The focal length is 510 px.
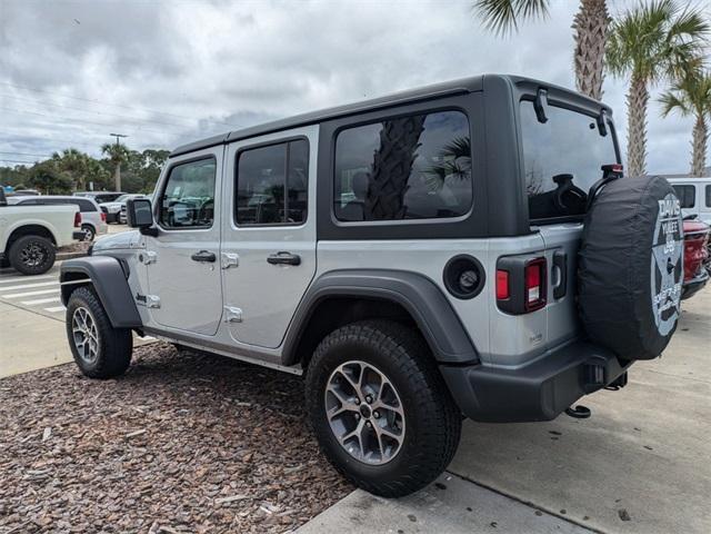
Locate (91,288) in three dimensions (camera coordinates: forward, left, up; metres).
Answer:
(4.29, 2.22, -0.18)

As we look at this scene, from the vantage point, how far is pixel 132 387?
13.6ft

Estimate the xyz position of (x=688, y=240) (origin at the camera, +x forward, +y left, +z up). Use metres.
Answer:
(5.15, -3.37, 0.26)

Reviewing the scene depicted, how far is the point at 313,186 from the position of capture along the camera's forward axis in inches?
110

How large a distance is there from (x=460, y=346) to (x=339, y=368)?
684 millimetres

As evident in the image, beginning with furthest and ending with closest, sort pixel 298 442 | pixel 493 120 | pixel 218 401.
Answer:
pixel 218 401, pixel 298 442, pixel 493 120

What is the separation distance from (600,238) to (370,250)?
1.05 m

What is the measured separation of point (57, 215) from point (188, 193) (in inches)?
364

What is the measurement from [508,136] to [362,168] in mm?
773

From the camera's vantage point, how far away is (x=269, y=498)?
255 centimetres

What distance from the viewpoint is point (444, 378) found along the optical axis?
7.33 feet

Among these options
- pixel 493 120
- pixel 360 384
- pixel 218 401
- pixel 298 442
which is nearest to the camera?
pixel 493 120

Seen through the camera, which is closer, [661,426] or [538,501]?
[538,501]

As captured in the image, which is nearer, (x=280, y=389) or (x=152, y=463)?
(x=152, y=463)

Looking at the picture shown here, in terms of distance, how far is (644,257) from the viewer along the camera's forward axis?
2.21 metres

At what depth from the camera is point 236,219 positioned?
10.7ft

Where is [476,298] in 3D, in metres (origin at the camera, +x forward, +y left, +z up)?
(2.17, -0.51, -0.13)

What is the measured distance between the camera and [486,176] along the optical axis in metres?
2.15

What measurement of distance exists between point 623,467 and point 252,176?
2.74 meters

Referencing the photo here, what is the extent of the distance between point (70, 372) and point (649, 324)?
4.63m

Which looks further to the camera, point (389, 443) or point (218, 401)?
point (218, 401)

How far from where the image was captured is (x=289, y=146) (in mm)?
2980

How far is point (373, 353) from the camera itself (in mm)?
2404
